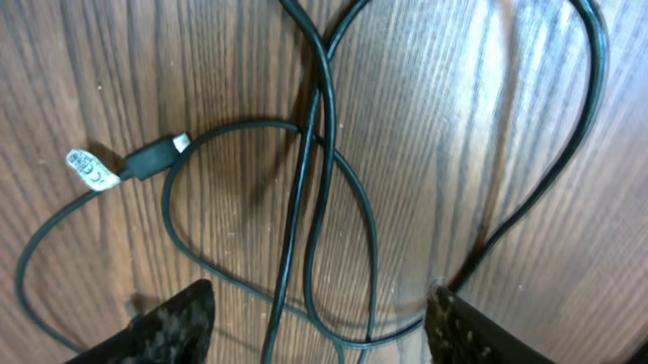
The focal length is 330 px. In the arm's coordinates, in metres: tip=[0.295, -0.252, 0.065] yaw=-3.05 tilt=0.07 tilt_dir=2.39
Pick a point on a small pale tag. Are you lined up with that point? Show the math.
Small pale tag: pixel (99, 178)
Where the gripper would land: (316, 182)
Gap right in the image ≈ -0.092 m
Gap up in the image ≈ 0.009 m
Image right, in the arm's axes = (cos(yaw), sin(yaw)) = (cos(-3.05), sin(-3.05)) = (-0.996, -0.091)
Image up, in the arm's axes = (-sin(yaw), cos(yaw)) = (0.091, -0.996)
Move = gap right · image right + gap up · image up = -0.092 · (-0.996, -0.091) + 0.009 · (0.091, -0.996) = (0.092, -0.001) m
New position = tip + move = (0.295, -0.252) + (0.092, -0.001) = (0.387, -0.253) m
Distance to move = √(0.092² + (-0.001)²) = 0.092 m
Lined up (within 0.02 m)? 0.092 ≥ 0.02, so no
